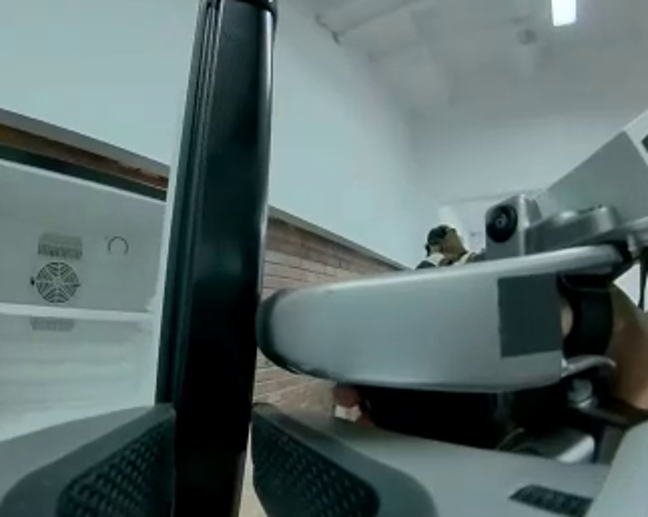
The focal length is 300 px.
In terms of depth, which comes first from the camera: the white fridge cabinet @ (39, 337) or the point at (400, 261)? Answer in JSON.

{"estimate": "white fridge cabinet @ (39, 337)"}

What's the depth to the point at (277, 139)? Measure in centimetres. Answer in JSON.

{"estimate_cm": 127.0}

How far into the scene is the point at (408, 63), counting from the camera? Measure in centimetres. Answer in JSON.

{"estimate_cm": 253.2}

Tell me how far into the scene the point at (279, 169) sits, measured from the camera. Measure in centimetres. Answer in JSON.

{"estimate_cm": 127.4}

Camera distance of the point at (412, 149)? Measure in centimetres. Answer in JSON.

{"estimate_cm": 313.0}

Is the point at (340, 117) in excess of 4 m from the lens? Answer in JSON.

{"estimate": false}

